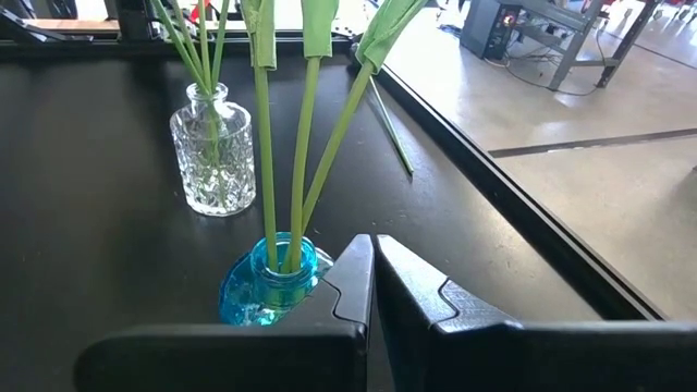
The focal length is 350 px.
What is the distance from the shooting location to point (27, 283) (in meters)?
0.246

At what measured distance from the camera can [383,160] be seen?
0.410 metres

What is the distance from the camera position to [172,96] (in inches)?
18.49

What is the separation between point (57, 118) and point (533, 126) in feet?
8.070

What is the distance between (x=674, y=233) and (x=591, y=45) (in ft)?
5.837

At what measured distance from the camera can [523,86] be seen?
2.769m

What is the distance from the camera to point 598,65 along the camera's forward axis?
2903 millimetres

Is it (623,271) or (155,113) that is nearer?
(155,113)

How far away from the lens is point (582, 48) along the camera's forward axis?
2759 mm

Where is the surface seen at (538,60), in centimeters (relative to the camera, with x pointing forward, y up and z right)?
(309.2, 116.3, 168.5)

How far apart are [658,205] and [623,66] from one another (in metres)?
2.248

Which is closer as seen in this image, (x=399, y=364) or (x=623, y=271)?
(x=399, y=364)

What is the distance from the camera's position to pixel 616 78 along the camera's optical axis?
3.119 m

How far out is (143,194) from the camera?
325mm

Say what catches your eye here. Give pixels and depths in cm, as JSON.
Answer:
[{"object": "loose green stem", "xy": [390, 130], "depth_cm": 46.3}, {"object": "blue vase", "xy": [272, 285], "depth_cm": 15.3}]

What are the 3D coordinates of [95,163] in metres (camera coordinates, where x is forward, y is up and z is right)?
(0.350, 0.029, -0.250)

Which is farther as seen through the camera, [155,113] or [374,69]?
[155,113]

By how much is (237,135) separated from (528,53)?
11.533ft
